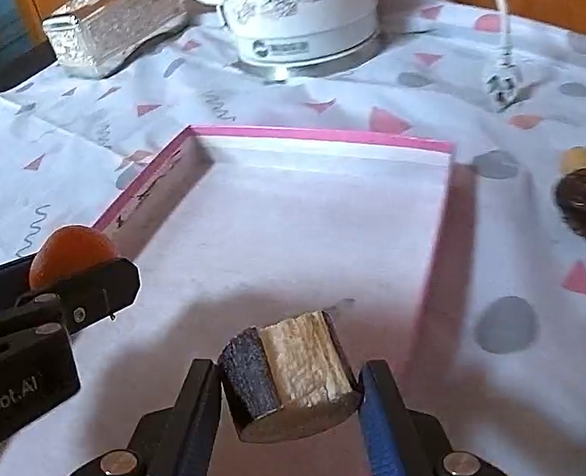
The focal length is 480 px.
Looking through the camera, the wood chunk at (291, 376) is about 11.0 cm away.
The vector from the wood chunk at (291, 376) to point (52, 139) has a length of 44.7 cm.
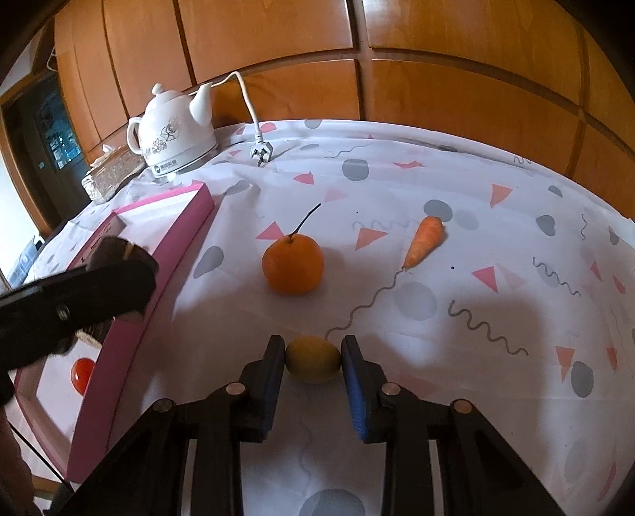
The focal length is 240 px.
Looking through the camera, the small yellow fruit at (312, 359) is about 10.9 cm away.
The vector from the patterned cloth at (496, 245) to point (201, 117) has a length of 47.7 cm.
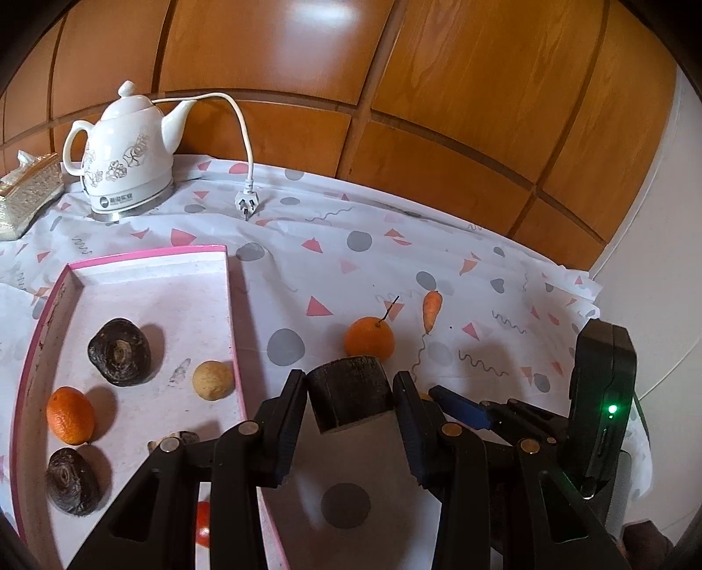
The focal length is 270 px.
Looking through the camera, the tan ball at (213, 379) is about 14.9 cm away.
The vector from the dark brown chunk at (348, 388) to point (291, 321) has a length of 12.7 cm.
